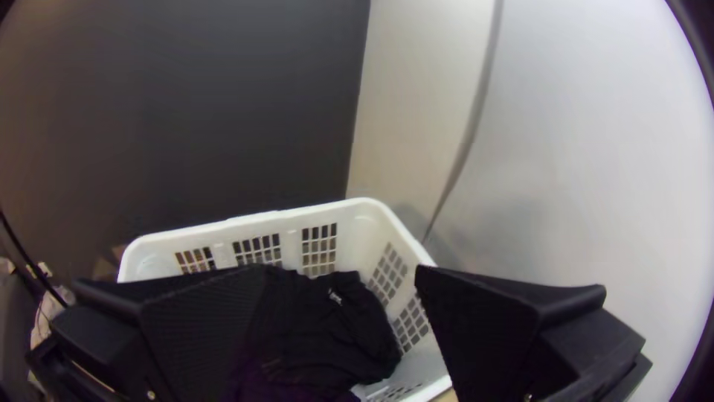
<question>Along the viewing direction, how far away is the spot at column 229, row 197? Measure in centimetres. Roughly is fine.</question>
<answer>99cm</answer>
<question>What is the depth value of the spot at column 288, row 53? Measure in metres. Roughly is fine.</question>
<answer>0.76m</answer>
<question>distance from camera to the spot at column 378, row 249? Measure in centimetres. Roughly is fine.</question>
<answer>56cm</answer>
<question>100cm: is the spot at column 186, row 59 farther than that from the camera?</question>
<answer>No</answer>
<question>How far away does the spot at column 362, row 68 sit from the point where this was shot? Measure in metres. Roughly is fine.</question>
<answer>0.91m</answer>
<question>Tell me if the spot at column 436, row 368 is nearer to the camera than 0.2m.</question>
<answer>No</answer>
